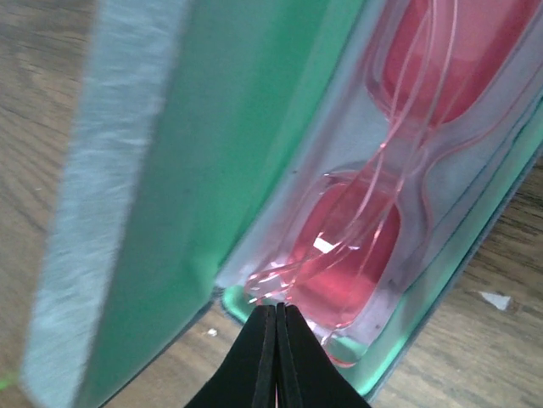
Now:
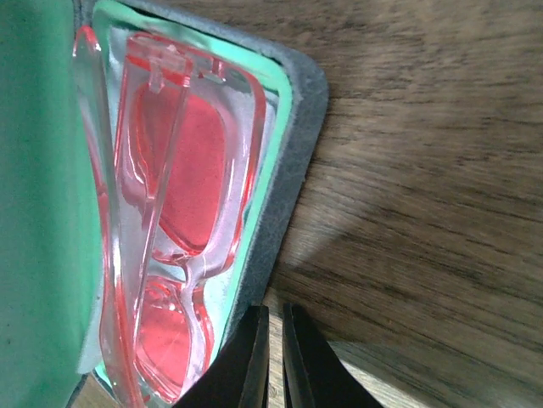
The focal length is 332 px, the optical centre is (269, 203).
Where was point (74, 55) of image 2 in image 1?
out of view
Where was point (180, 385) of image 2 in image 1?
[348, 305]
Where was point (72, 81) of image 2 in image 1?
out of view
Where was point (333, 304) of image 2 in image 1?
moved
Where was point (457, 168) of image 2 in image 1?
out of view
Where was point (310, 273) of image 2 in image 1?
moved
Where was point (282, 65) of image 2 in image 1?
out of view
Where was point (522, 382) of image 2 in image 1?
out of view
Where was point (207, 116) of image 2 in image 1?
out of view
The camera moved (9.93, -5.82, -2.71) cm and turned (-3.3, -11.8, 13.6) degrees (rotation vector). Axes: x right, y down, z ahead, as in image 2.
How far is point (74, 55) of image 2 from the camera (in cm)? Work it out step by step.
In image 1: out of view, so can't triangulate
Estimated depth ≈ 11.8 cm
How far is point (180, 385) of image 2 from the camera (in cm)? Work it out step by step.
In image 1: (348, 305)
Lens distortion: small
Corrected for the turn = (348, 305) rotated by (3.3, 11.8, -13.6) degrees = (444, 261)
Disparity in x = 444 - 180 = 264 px
Pixels from centre = 444 - 269 = 175 px
Depth = (focal length × move right - pixels from centre × move ahead) / disparity = (332 × 9.93 - 175 × (-2.71)) / 264 = (3296.76 - (-474.25)) / 264 = 3771.01 / 264 = 14.3 cm
